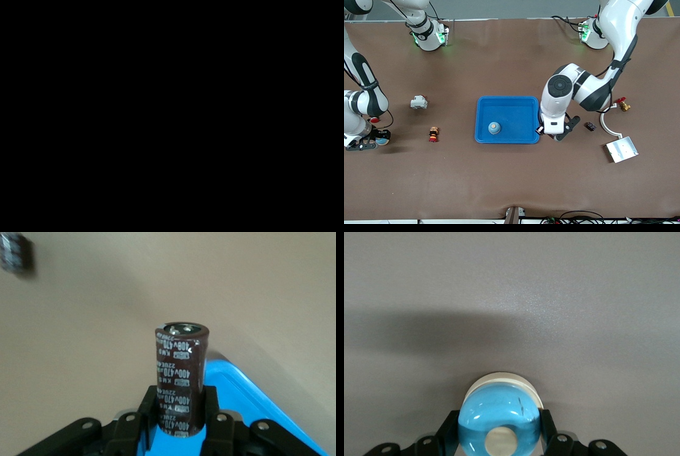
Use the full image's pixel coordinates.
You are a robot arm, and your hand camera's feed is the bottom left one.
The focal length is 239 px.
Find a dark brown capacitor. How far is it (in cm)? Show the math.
Location: (179, 370)
Opposite edges: (182, 322), (182, 437)
Span in pixels = 437 - 322 = 115 px
Physical span: about 6.6 cm
Depth = focal length * physical span / span in pixels = 239 * 6.6 / 115 = 13.7 cm
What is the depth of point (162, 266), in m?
0.328
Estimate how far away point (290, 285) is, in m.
0.332
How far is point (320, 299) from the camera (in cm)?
33.4
